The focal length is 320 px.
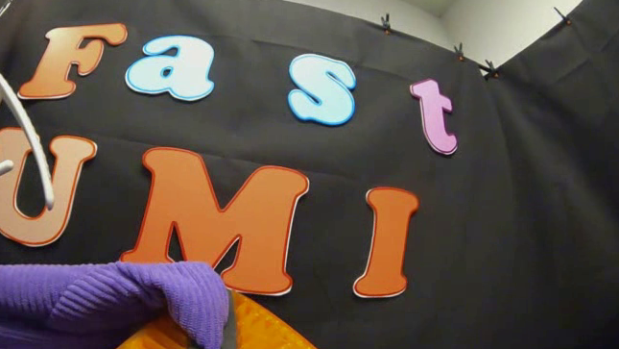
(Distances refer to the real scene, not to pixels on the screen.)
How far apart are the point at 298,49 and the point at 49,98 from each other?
79.8 cm

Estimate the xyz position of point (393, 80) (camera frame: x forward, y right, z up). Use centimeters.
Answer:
(96.2, 29.9, 33.8)

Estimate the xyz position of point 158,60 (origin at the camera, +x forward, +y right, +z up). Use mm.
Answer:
(770, -426, 390)

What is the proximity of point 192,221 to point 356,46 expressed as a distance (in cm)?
82.0

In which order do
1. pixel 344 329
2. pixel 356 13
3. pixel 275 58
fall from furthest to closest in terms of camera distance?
pixel 356 13 → pixel 275 58 → pixel 344 329

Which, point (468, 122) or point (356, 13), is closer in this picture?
point (468, 122)

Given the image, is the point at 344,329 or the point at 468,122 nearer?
the point at 344,329

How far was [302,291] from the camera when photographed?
658 mm

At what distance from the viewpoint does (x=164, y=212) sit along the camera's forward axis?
627 mm

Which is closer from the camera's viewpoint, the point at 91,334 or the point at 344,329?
the point at 91,334

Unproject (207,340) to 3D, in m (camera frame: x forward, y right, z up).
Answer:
(0.089, -0.030, -0.066)

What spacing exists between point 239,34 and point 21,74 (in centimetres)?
76.4

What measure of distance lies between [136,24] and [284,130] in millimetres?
670

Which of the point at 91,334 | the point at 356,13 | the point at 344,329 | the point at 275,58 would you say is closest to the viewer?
the point at 91,334

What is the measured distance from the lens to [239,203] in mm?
681

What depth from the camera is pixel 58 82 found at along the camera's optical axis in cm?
65.5

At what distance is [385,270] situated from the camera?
0.730 metres

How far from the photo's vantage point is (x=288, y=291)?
25.52 inches

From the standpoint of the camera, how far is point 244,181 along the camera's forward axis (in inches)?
27.70

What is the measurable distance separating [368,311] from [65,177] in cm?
83.7

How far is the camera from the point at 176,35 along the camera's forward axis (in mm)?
830

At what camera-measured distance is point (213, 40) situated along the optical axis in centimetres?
85.3

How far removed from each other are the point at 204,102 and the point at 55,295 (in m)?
0.753
